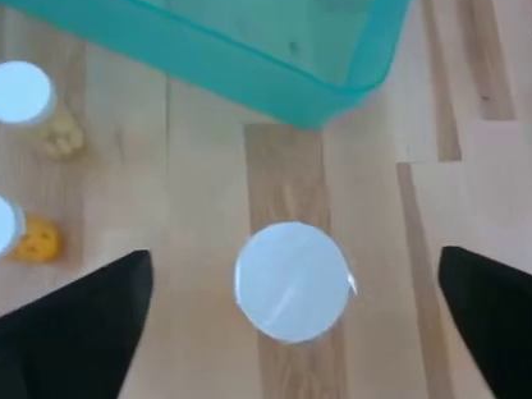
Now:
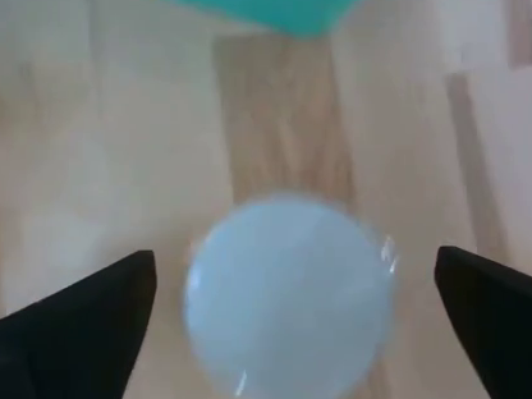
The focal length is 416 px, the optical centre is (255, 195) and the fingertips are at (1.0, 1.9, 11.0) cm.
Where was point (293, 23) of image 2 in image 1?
[299, 122]
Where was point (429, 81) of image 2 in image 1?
[385, 166]
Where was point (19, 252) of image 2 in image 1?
[98, 254]
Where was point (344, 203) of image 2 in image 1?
[327, 234]
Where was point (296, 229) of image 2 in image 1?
[297, 242]
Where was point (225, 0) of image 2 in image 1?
[255, 102]
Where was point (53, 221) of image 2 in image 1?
[124, 235]
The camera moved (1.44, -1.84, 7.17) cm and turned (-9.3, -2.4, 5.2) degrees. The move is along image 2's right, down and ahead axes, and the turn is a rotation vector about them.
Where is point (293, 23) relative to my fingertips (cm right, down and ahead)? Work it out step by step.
Same point in image 1: (299, 122)
Lens distortion: small
With the camera's turn undone = (299, 122) rotated by (9.3, 2.4, -5.2) degrees = (309, 44)
Shift in y = 44 - 23 = 21 px
Pixels from centre = 44 - 195 = -151 px
Depth = (focal length * move down - pixels from centre * move ahead) / shift = (416 * (-1.84) - (-151) * 7.17) / 21 = (-765.44 - (-1082.67)) / 21 = 317.23 / 21 = 15.1 cm
Right of the camera = (x - centre x) * depth / focal length = (293 - 255) * 15.1 / 416 = 1.4 cm
Down from the camera = (y - centre y) * depth / focal length = (23 - 195) * 15.1 / 416 = -6.2 cm
From the fingertips = (right, down, depth) - fingertips = (1.4, -6.2, 15.1) - (1.0, 1.9, 11.0) = (0.4, -8.1, 4.1) cm
Would closing now pinch that exact spot? no
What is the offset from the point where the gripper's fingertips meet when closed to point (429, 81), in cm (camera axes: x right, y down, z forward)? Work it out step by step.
Same point in image 1: (385, 166)
Lens distortion: small
With the camera's turn undone = (385, 166) rotated by (9.3, 2.4, -5.2) degrees = (402, 83)
Shift in x = 402 - 429 = -27 px
Pixels from centre = 402 - 255 = 147 px
Depth = (focal length * move right - pixels from centre * move ahead) / shift = (416 * 1.44 - 147 * 7.17) / (-27) = (599.04 - 1053.99) / (-27) = -454.95 / (-27) = 16.8 cm
Right of the camera = (x - centre x) * depth / focal length = (429 - 255) * 16.8 / 416 = 7.0 cm
Down from the camera = (y - centre y) * depth / focal length = (81 - 195) * 16.8 / 416 = -4.6 cm
From the fingertips = (right, down, depth) - fingertips = (7.0, -4.6, 16.8) - (1.0, 1.9, 11.0) = (6.0, -6.5, 5.8) cm
Would closing now pinch that exact spot? no
